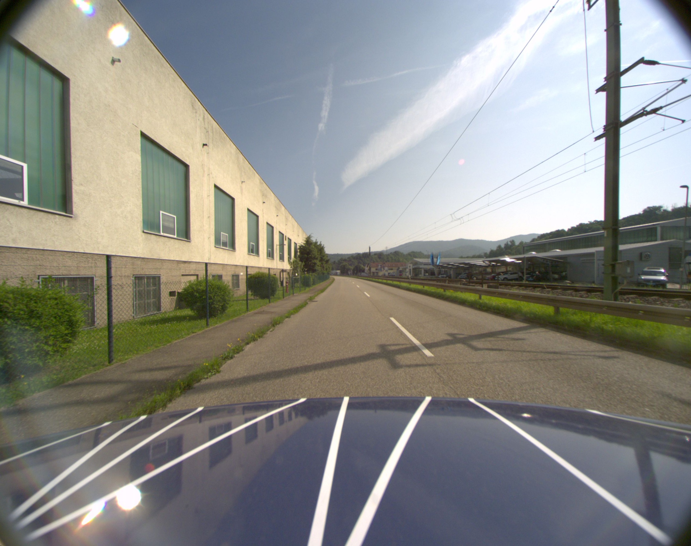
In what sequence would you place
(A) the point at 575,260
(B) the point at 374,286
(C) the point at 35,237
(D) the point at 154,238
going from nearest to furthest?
1. (C) the point at 35,237
2. (D) the point at 154,238
3. (B) the point at 374,286
4. (A) the point at 575,260

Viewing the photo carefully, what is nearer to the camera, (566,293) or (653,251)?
(566,293)

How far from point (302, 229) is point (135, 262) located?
43.5 m

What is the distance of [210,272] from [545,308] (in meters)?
15.8

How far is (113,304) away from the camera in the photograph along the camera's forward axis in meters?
8.26

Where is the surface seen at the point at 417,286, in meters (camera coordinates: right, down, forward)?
(6.23, 0.93, 21.47)

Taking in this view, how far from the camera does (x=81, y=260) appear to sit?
23.9ft

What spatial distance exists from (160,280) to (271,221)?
18.8 m

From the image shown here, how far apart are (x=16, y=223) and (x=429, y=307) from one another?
13.2m

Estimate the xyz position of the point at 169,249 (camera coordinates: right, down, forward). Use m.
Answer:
(-8.10, -1.20, 11.11)

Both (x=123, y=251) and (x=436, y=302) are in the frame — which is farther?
(x=436, y=302)

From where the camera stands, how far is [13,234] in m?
5.77

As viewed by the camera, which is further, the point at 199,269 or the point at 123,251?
the point at 199,269

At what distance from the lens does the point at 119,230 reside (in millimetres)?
8552

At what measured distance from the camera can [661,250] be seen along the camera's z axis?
2737 centimetres

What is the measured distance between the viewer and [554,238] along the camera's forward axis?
163 ft

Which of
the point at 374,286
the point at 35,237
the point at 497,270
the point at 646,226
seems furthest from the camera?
the point at 497,270

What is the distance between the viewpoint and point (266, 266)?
26.0 meters

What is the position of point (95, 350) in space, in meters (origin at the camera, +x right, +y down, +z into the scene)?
(-5.78, 1.71, 5.57)

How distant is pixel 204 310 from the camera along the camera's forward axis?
312 inches

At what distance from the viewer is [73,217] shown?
7052 mm

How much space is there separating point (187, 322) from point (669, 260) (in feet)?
153

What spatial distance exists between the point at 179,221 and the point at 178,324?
681 centimetres
